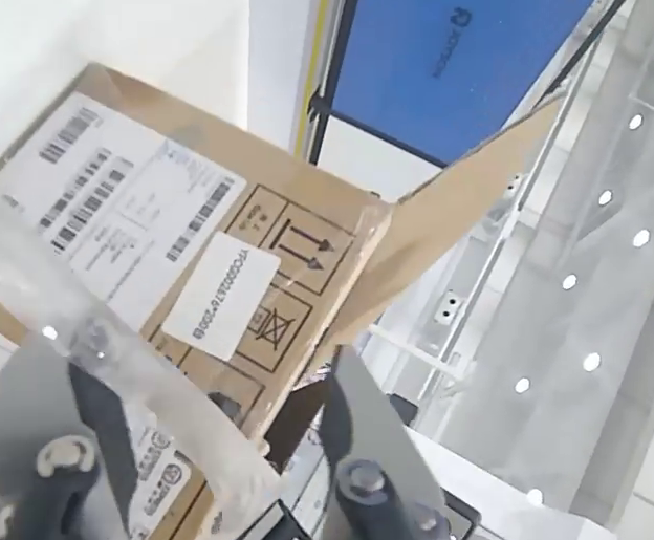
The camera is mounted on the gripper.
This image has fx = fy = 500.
**which one is more distant pixel (471,312) or pixel (304,343)**
It's pixel (471,312).

**Check: pixel (581,315) nearer than 10 m to camera?**
Yes

**Who's farther from the camera here, pixel (585,153) or pixel (102,34)?**
Pixel (585,153) is the farther one.

**depth from camera for pixel (347,217)
I need it in m.**
0.21 m.

